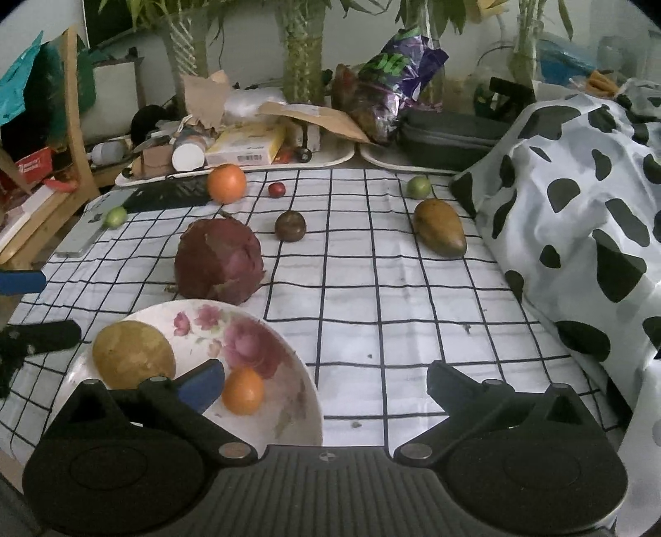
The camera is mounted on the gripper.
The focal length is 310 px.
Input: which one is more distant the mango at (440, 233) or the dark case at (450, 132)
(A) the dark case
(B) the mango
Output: (A) the dark case
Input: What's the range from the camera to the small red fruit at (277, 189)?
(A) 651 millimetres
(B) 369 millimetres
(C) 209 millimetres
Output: (B) 369 millimetres
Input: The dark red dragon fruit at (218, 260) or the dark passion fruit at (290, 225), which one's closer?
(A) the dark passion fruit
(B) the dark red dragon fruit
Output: (B) the dark red dragon fruit
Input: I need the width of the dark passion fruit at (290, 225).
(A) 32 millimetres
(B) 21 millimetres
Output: (A) 32 millimetres
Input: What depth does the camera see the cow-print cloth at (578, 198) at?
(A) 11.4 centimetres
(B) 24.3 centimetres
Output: (B) 24.3 centimetres
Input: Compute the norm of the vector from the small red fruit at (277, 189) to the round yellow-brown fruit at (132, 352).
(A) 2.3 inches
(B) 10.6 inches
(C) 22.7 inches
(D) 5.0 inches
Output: (B) 10.6 inches
